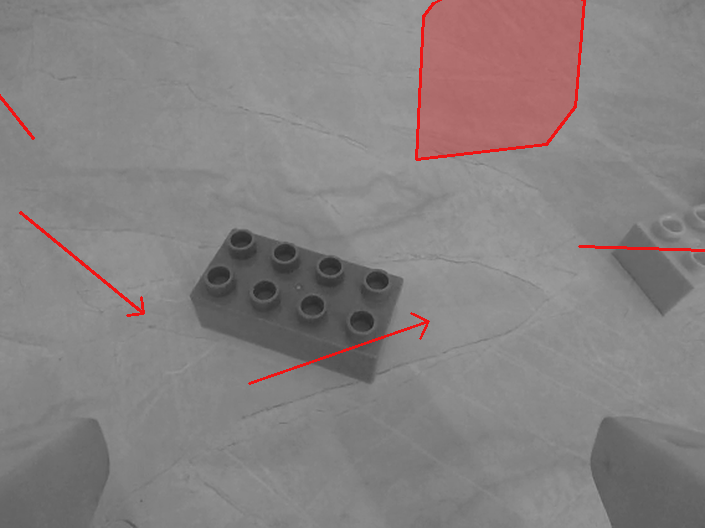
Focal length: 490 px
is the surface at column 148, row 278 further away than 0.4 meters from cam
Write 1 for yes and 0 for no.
0
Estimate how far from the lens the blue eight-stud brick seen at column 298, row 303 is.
Around 0.153 meters.
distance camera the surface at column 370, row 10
Around 0.312 meters.
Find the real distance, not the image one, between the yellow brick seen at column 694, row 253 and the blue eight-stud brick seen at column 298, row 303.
Around 0.139 meters.
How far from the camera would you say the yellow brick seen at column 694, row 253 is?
Around 0.171 meters.
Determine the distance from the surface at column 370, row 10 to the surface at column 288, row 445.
Around 0.276 meters.
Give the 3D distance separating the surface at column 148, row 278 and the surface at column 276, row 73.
Around 0.142 meters.
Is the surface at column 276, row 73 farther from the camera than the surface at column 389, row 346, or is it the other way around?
The surface at column 276, row 73.
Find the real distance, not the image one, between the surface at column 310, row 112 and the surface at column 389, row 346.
Around 0.135 meters.
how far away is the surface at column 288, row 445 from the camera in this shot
Around 0.147 meters.
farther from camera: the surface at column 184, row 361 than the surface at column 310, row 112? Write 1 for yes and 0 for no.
0
